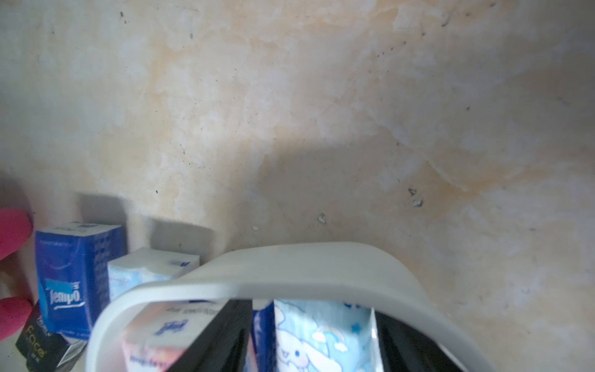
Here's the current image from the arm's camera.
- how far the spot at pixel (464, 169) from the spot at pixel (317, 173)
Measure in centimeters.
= 7.6
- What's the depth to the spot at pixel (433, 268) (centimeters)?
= 11.4
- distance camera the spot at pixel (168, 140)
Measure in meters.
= 0.145
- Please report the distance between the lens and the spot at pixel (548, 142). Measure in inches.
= 3.8
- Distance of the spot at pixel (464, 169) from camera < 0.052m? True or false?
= false
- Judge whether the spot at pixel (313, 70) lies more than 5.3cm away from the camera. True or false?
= true
